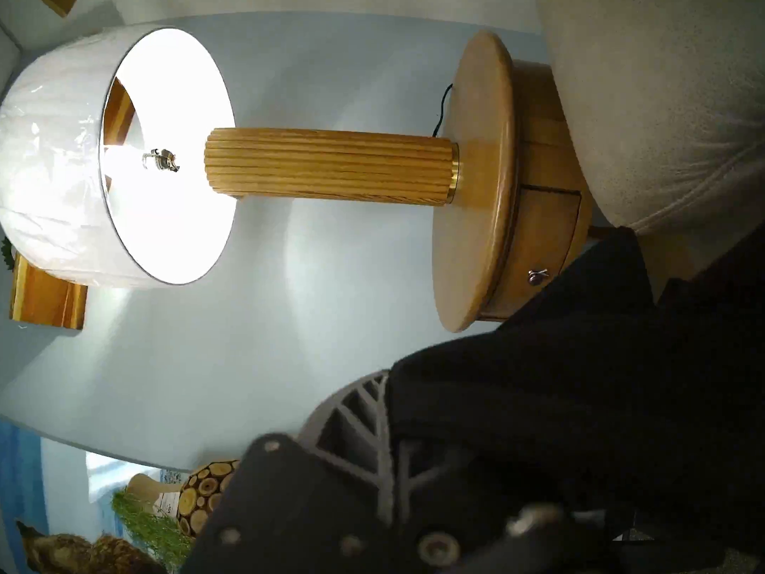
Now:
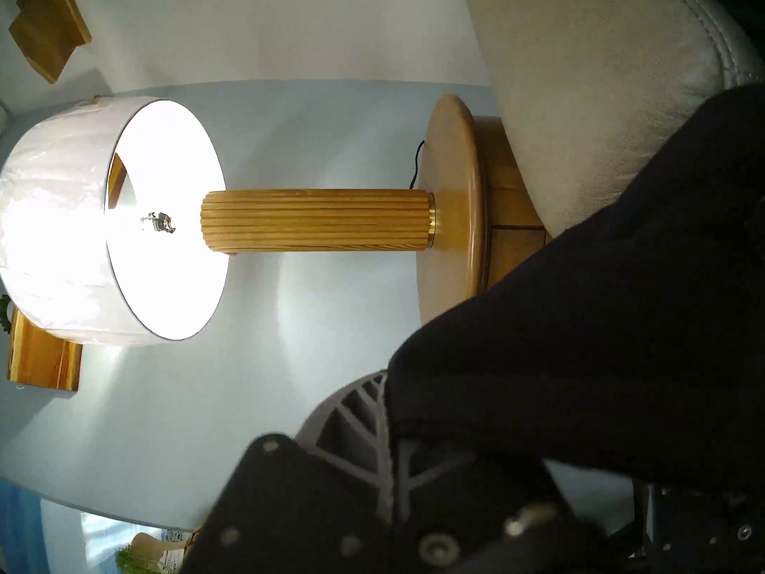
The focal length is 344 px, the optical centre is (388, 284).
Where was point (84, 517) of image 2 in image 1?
[85, 455]
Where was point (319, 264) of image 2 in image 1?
[330, 213]
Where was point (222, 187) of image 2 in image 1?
[230, 124]
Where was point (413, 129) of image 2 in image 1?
[440, 73]
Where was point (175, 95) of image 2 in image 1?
[186, 25]
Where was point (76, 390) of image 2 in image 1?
[80, 329]
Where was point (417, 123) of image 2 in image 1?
[445, 66]
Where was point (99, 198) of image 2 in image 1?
[93, 132]
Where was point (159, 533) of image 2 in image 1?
[158, 473]
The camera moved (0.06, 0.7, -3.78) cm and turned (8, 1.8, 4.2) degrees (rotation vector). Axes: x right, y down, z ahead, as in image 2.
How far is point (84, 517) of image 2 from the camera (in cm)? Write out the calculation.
In image 1: (85, 455)
Lens distortion: too large to triangulate
Estimated depth: about 72.2 cm
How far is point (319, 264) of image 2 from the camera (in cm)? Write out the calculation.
In image 1: (330, 213)
Lens distortion: small
Corrected for the turn = (330, 213) rotated by (-8, -1.8, -4.2) degrees = (317, 266)
Parallax in x = 317 - 319 = -2 px, too small to triangulate
Estimated depth: about 100.4 cm
